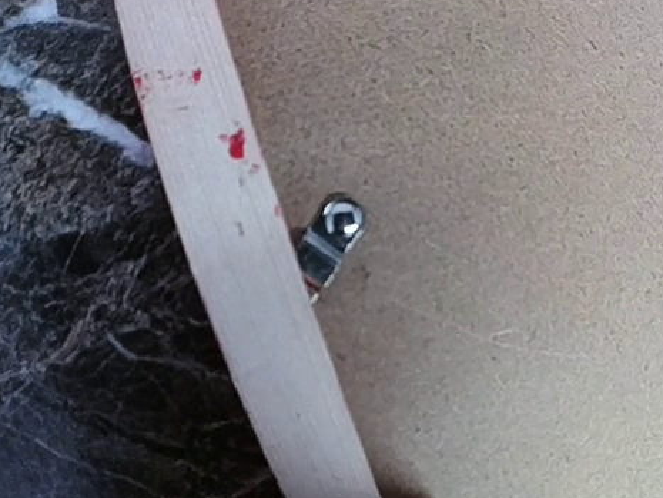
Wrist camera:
Using depth, how far is pixel (466,27) from pixel (546,334)?
Answer: 66 millimetres
How far from the camera would you say pixel (466,27) is?
Answer: 91 millimetres
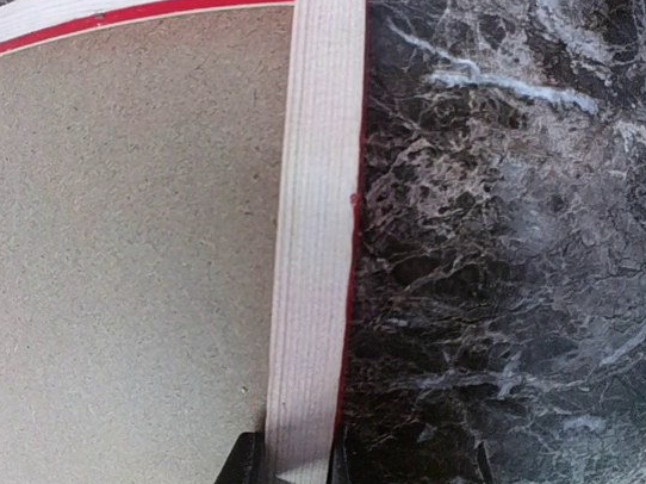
Using depth, how far is pixel (293,51) from pixel (539,172)?
Answer: 68 millimetres
How far from the camera would you say pixel (615,274) is?
Answer: 91 millimetres
